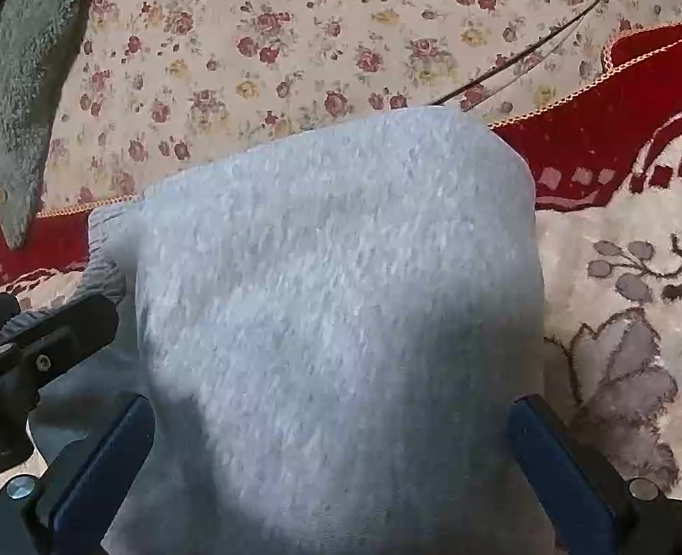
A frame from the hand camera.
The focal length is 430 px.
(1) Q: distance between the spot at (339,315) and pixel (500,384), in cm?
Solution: Roughly 5.8 cm
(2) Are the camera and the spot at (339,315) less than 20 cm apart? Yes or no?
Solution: Yes
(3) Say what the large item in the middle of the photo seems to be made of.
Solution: It seems to be made of soft, fuzzy fabric, like fleece or brushed knit.
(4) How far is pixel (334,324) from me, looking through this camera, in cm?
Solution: Roughly 14.2 cm
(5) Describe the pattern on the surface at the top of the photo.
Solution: It has a print of small red and yellow flowers on a cream background.
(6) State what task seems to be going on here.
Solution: The gripper seems to be handling a piece of light grey clothing or cloth, perhaps to fold it or pick it up.
